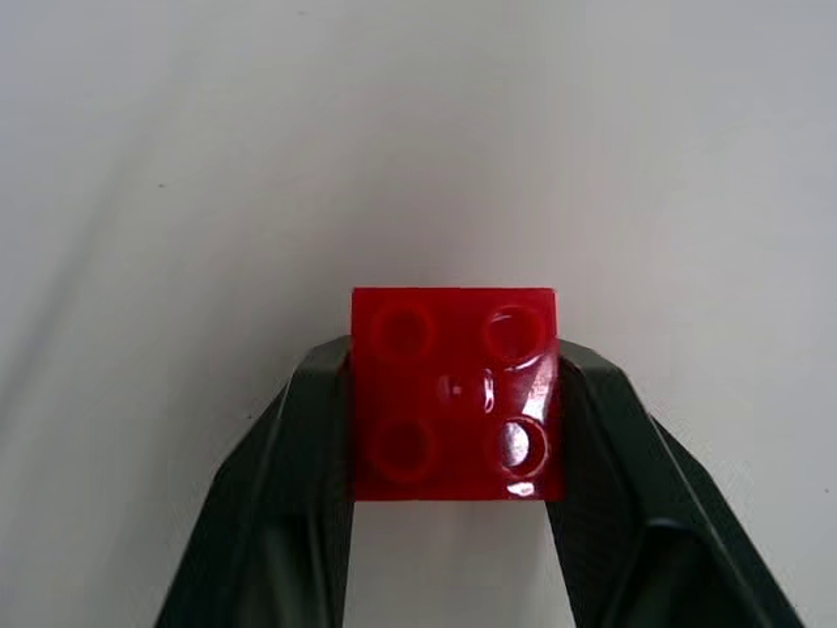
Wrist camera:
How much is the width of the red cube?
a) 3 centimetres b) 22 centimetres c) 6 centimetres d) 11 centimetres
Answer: a)
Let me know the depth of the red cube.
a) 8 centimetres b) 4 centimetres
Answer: a)
